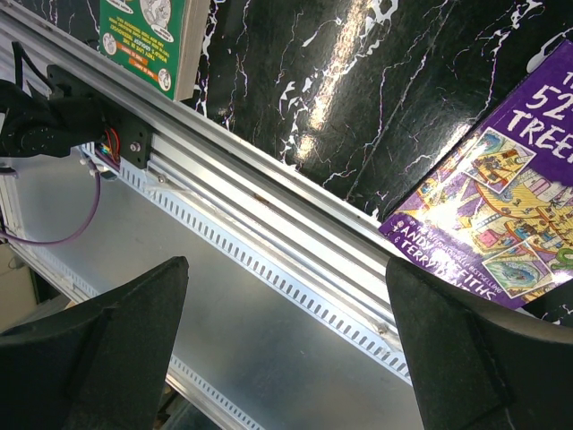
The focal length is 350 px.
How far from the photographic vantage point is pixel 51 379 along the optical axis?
2.58 inches

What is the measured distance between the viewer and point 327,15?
11.82 inches

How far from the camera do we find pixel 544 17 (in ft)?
0.77

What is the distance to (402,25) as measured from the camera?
27.6 centimetres

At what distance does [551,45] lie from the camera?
0.784 feet

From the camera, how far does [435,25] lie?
266mm

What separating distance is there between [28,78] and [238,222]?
1.364 feet

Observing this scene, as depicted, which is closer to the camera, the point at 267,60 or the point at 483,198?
the point at 483,198

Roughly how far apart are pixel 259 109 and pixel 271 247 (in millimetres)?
169

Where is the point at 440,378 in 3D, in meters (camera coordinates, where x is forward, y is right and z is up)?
(0.096, 0.042, -0.044)

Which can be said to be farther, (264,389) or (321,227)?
(264,389)

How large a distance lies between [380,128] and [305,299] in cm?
23.8

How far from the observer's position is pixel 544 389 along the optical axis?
5.7cm

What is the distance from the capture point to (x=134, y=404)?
0.327 ft

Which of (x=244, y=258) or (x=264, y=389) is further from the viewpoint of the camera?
(x=264, y=389)

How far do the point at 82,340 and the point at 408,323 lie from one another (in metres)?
0.10

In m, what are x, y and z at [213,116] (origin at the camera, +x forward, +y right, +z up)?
(0.405, -0.089, 0.118)

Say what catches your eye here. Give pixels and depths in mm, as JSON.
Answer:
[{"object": "purple book", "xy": [511, 215], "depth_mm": 274}]
